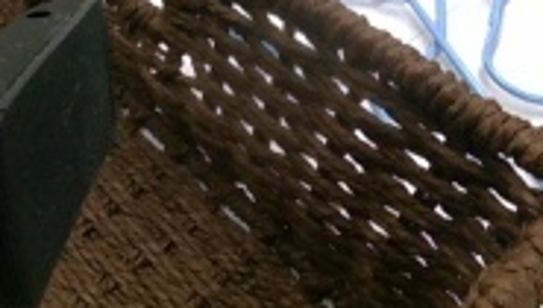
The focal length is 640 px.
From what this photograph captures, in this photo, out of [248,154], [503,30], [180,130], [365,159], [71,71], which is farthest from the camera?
[503,30]

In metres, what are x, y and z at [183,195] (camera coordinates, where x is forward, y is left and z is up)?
(0.256, 0.034, -0.016)

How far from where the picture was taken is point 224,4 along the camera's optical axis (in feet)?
0.627

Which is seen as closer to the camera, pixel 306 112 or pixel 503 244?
pixel 503 244

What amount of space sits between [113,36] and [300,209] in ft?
0.354

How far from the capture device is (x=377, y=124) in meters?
0.161

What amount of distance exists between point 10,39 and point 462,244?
115 mm

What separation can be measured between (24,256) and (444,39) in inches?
10.84

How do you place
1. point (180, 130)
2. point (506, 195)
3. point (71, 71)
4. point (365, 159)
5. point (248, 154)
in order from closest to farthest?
point (71, 71), point (506, 195), point (365, 159), point (248, 154), point (180, 130)

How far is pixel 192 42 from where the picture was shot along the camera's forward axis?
21.5cm

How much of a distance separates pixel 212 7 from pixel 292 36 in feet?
0.112

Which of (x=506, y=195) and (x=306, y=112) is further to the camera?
(x=306, y=112)

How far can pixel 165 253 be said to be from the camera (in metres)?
0.241

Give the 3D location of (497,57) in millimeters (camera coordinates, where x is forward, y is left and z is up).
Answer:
(315, -115, 49)

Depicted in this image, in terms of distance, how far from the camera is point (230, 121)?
0.215 meters

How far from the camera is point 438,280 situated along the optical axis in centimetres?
17.2

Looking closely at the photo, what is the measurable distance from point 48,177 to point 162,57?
0.152 metres

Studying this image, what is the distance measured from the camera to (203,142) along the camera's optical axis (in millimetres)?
240

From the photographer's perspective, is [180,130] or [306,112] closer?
[306,112]

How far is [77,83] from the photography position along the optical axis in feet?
0.308

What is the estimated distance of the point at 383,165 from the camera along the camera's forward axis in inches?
6.57

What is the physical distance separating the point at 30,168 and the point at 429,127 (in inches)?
3.73

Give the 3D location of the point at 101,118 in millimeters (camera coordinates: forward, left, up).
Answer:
(104, 27, 6)
